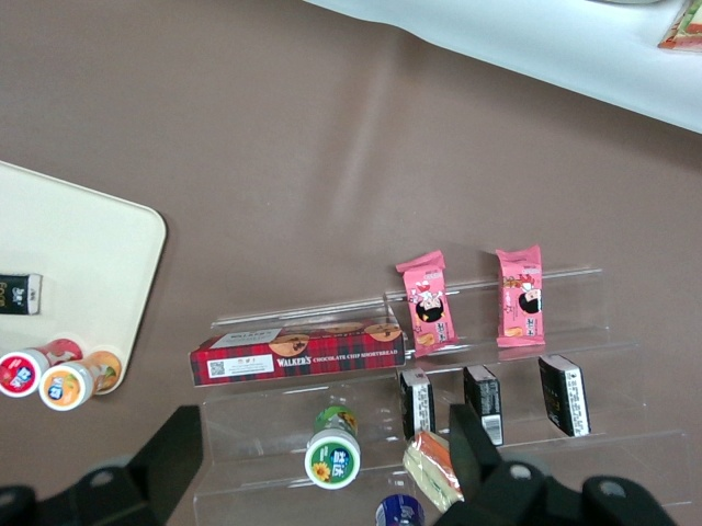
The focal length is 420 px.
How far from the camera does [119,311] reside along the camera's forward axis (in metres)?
0.576

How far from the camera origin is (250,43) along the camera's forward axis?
569 mm

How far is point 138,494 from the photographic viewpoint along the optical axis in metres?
0.089

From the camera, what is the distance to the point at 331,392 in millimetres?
577

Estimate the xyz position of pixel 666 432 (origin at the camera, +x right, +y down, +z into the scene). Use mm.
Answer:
(433, 236, 584)

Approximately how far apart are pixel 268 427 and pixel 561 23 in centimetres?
65.4

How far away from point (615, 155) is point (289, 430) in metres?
0.587

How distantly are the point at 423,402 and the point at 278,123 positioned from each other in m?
0.402

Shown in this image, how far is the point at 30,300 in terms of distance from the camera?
1.817 feet

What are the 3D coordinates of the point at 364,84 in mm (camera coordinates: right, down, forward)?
(12, -242, 571)

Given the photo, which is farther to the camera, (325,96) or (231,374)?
(325,96)

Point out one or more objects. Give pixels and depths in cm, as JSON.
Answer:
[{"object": "sandwich", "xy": [433, 466], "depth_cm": 39.9}]

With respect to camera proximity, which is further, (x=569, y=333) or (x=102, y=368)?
(x=569, y=333)

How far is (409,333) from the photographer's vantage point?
0.576 metres

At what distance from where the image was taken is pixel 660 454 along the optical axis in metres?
0.579

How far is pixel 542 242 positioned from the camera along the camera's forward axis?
1.897ft

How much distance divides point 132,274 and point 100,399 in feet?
0.595

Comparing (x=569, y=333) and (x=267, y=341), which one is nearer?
(x=267, y=341)
